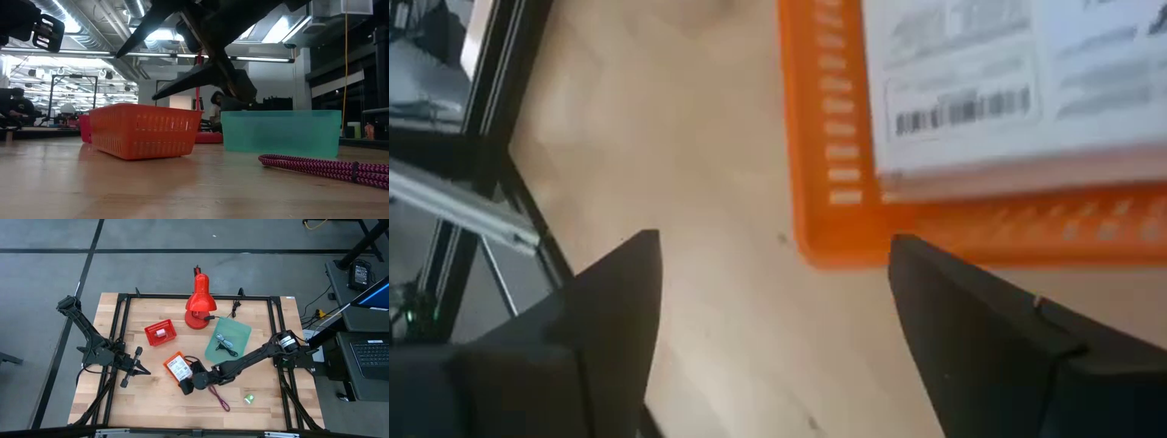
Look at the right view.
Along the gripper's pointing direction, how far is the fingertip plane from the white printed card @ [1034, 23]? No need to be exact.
about 0.03 meters
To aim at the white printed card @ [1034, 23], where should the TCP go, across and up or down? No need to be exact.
right by 0.06 meters, then up by 0.05 meters
